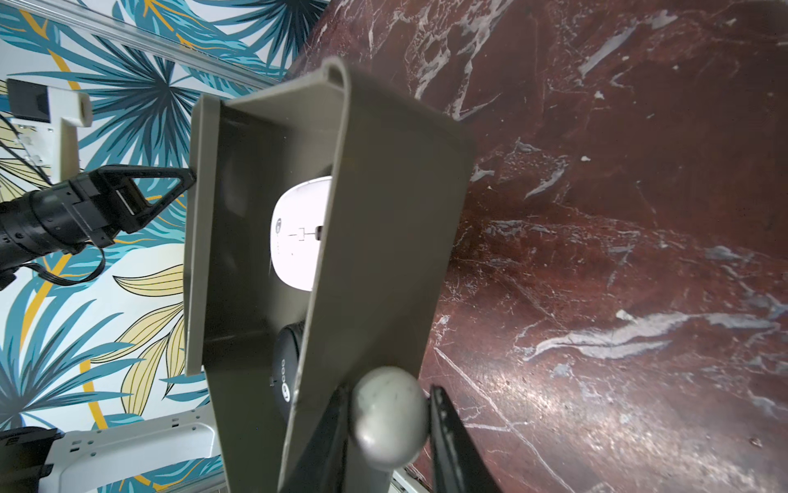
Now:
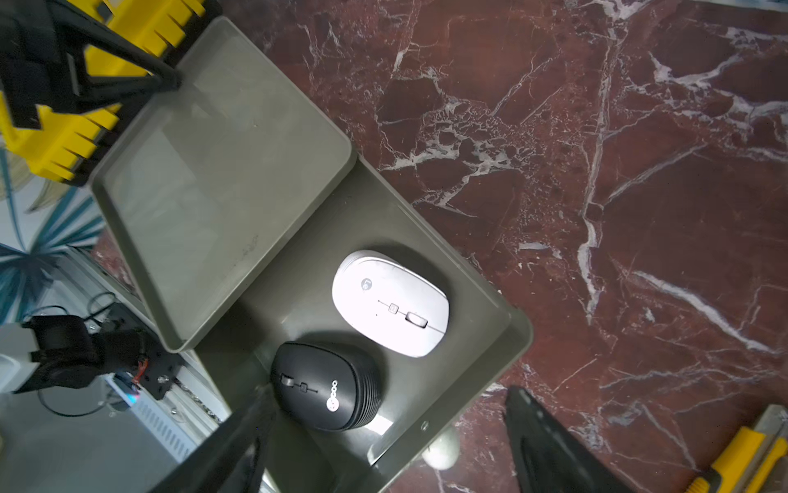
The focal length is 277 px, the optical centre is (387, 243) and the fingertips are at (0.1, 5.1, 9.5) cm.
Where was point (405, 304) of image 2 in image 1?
[309, 221]
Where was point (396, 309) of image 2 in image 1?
[303, 233]
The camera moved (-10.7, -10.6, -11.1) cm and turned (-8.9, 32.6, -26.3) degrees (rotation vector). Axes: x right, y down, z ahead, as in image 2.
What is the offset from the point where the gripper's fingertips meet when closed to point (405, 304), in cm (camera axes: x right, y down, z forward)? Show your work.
Match in image 1: (309, 221)
Lens distortion: small
Corrected for the turn = (309, 221) rotated by (8.9, -32.6, 26.3) degrees = (118, 62)
Shift in x = 118 - 405 = -287 px
Pixels from centre = 118 - 387 = -269 px
Depth = (focal length × move right - pixels from centre × move ahead) / shift = (277 × (-10.7) - (-269) × (-11.1)) / (-287) = (-2963.9 - 2985.9) / (-287) = -5949.8 / (-287) = 20.7 cm
Right of the camera ≈ 1.3 cm
Down from the camera ≈ 4.3 cm
From the fingertips = (right, down, depth) - fingertips = (1.3, 4.3, 20.7) - (0.1, 5.1, 9.5) = (1.2, -0.8, 11.2) cm
Would closing now pinch that exact spot? no
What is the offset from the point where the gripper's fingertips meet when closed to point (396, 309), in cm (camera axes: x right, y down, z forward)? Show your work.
Match in image 1: (303, 233)
Lens distortion: small
Corrected for the turn = (303, 233) rotated by (8.9, -32.6, 26.3) degrees = (99, 72)
Shift in x = 99 - 396 = -297 px
Pixels from centre = 99 - 387 = -288 px
Depth = (focal length × move right - pixels from centre × move ahead) / shift = (277 × (-10.7) - (-288) × (-11.1)) / (-297) = (-2963.9 - 3196.8) / (-297) = -6160.7 / (-297) = 20.7 cm
Right of the camera ≈ 0.7 cm
Down from the camera ≈ 4.6 cm
From the fingertips = (right, down, depth) - fingertips = (0.7, 4.6, 20.7) - (0.1, 5.1, 9.5) = (0.6, -0.5, 11.2) cm
Would closing now pinch that exact spot? no
